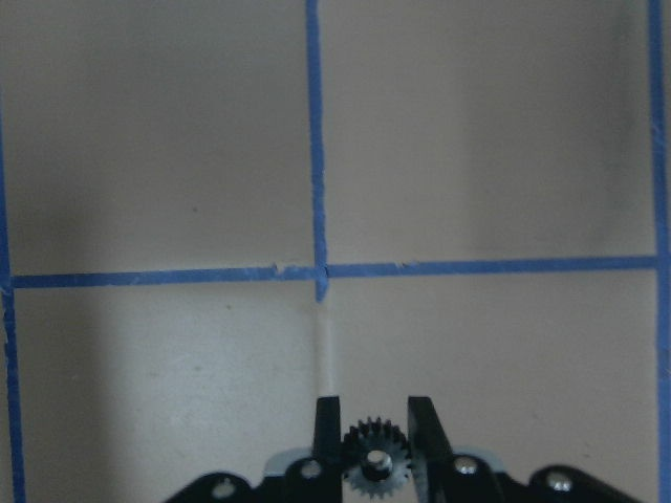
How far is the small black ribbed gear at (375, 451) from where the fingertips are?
approx. 0.3 in
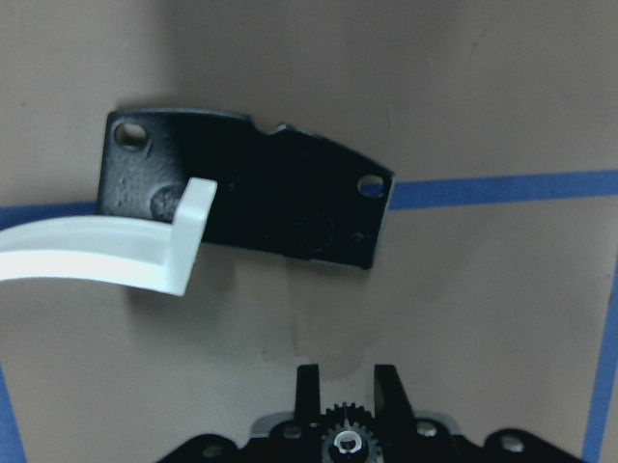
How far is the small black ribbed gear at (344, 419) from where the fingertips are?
approx. 0.8 in
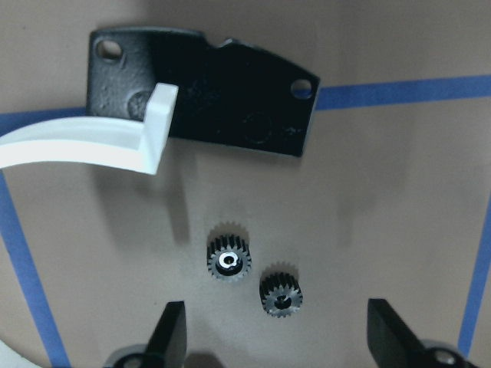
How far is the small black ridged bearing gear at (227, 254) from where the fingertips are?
approx. 1.6 in
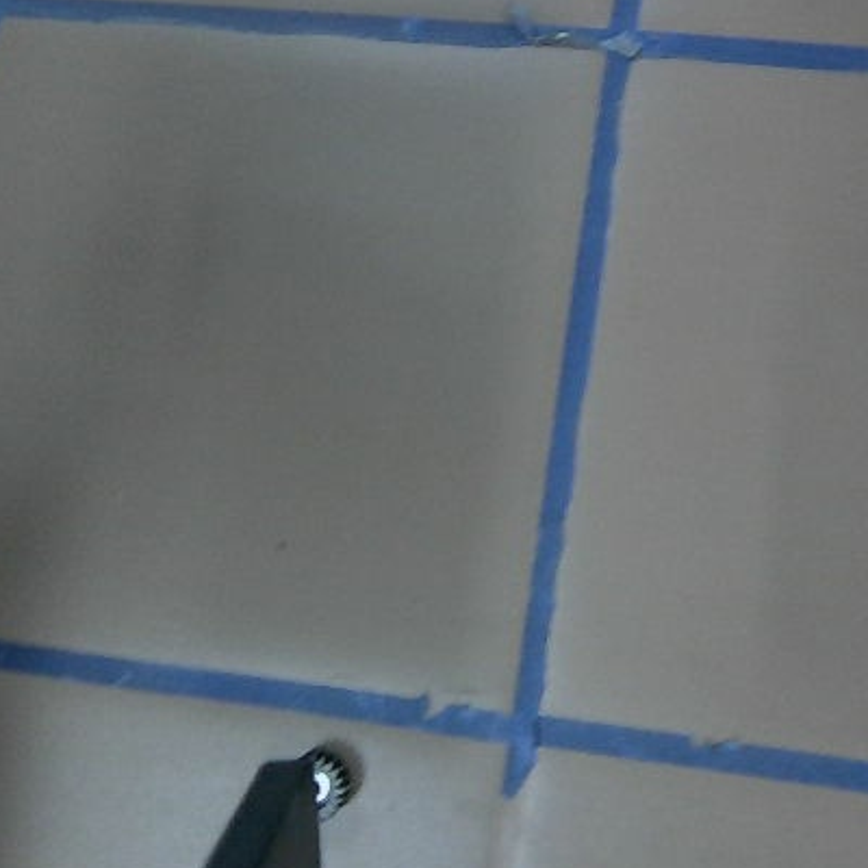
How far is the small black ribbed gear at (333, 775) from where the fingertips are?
approx. 8.0 in
